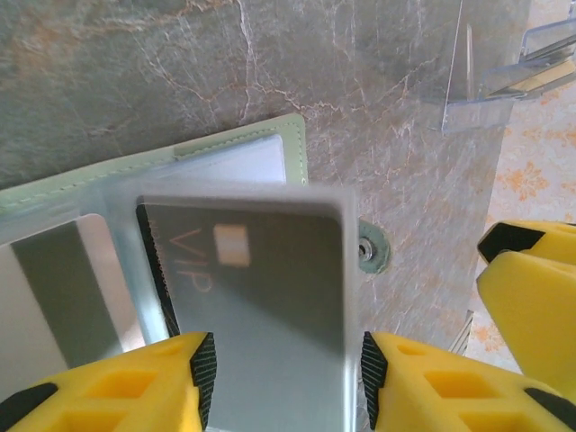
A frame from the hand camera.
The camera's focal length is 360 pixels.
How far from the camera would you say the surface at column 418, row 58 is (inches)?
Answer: 8.9 in
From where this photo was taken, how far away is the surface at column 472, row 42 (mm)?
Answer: 300 mm
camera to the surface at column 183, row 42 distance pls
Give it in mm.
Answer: 102 mm
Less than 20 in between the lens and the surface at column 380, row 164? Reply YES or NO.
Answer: YES
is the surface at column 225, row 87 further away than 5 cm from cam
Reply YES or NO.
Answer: YES
